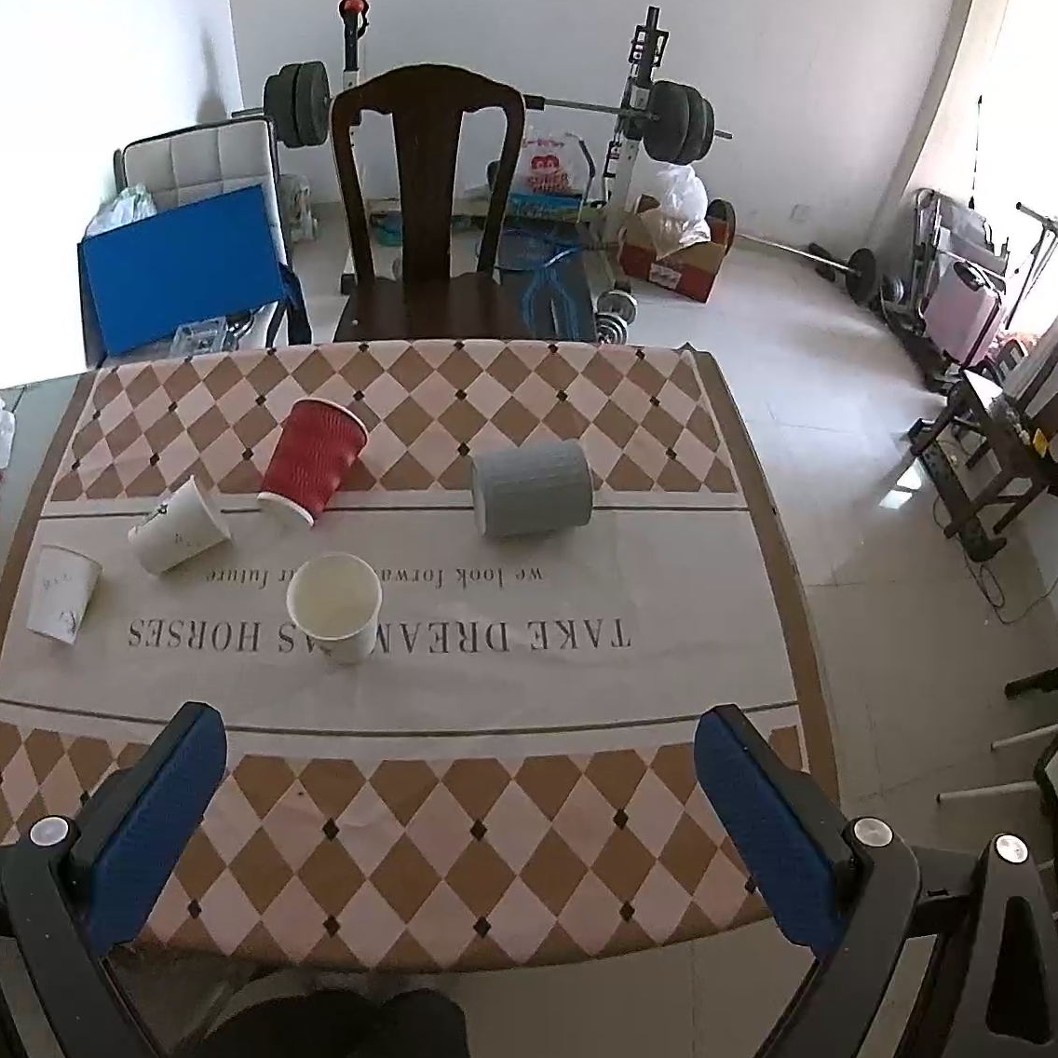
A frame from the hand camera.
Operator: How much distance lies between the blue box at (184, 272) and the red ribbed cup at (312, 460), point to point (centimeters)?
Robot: Approximately 88.3 centimeters
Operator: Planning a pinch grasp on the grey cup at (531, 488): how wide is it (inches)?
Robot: Approximately 4.3 inches
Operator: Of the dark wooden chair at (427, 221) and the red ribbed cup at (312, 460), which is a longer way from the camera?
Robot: The dark wooden chair
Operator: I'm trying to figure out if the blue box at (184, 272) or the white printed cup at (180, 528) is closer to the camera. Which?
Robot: The white printed cup
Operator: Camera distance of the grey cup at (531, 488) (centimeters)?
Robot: Approximately 51.3 centimeters
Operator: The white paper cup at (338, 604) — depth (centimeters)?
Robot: Approximately 44.2 centimeters
